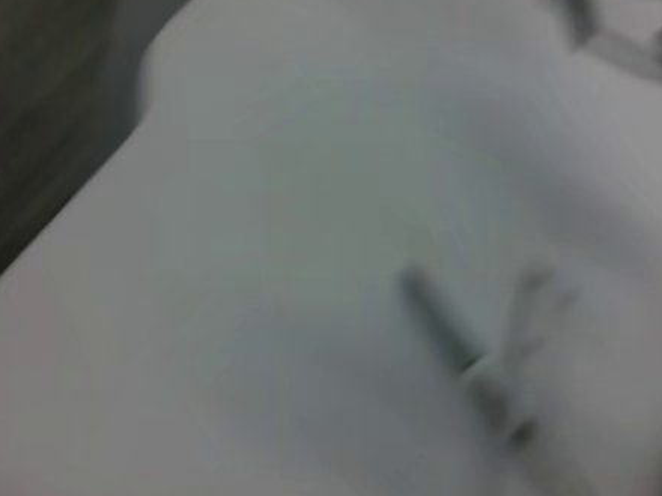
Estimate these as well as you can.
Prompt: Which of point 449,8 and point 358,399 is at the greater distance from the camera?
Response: Point 449,8.

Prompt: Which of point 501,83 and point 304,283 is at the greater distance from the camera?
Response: Point 501,83.

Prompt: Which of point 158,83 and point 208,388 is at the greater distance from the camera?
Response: Point 158,83.

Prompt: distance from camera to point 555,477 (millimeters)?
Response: 404 millimetres.

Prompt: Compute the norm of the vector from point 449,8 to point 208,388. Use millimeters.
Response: 343 millimetres.

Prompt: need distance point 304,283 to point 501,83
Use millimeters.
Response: 232 millimetres.

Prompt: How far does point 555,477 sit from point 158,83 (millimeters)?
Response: 267 millimetres.

